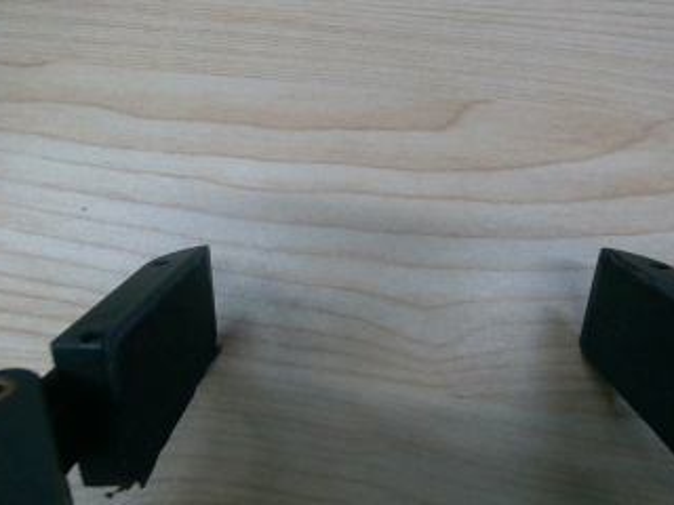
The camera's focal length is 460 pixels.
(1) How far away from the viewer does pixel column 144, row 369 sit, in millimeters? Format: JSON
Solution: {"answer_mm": 66}
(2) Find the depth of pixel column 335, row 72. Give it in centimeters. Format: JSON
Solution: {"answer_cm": 14.1}
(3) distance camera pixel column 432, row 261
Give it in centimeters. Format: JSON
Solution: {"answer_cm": 11.0}
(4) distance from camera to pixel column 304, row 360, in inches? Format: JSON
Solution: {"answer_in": 3.9}
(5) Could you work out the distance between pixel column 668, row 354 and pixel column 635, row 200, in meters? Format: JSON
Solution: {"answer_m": 0.062}
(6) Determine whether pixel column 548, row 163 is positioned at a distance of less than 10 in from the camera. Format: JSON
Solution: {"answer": true}
